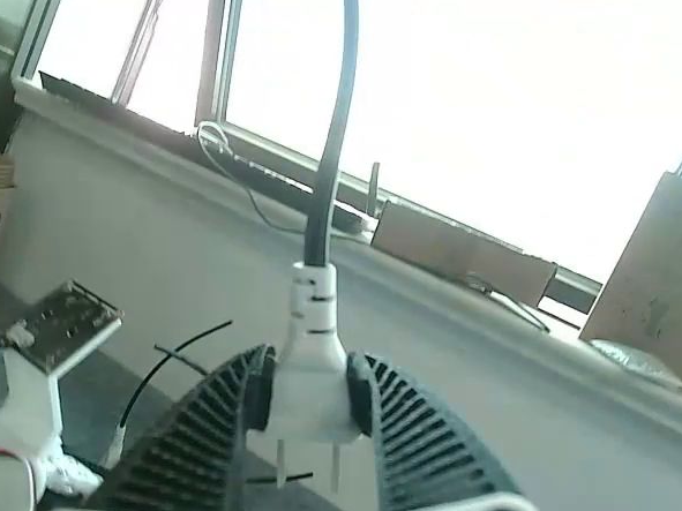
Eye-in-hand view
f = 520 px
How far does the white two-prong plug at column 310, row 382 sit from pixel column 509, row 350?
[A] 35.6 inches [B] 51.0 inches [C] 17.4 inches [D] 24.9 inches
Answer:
[C] 17.4 inches
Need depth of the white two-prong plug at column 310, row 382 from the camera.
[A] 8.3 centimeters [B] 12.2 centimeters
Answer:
[B] 12.2 centimeters
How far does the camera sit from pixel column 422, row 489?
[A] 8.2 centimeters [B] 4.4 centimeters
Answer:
[A] 8.2 centimeters
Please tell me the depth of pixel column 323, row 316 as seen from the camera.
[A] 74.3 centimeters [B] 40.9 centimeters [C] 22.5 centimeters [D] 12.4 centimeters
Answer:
[D] 12.4 centimeters
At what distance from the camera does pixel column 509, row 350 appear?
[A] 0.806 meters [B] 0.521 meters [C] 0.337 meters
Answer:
[B] 0.521 meters
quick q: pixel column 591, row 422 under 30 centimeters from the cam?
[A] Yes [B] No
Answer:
[B] No
